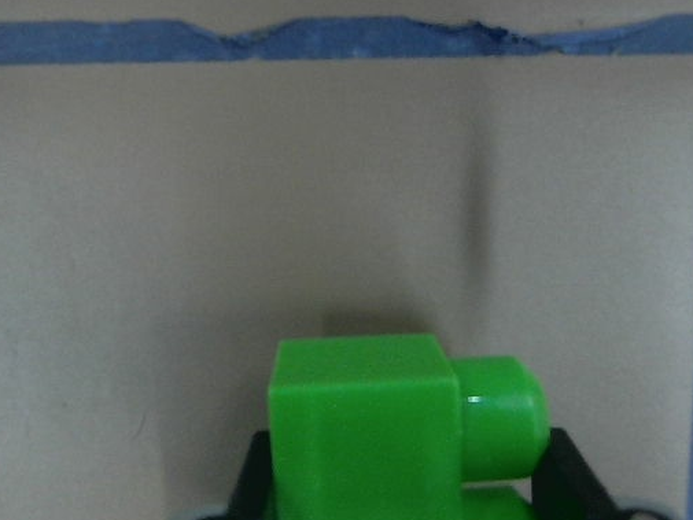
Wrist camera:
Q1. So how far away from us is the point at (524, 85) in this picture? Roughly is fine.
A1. I'd estimate 6 in.

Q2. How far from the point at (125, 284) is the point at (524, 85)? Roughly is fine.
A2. It's about 5 in.

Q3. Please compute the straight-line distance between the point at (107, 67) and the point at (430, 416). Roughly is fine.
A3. It comes to 4 in.

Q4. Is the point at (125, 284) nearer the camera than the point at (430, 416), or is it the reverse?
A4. Should be the point at (430, 416).

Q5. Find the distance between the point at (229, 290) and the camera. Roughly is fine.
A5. About 7 in.

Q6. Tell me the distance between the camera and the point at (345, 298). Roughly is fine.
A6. I'd estimate 7 in.

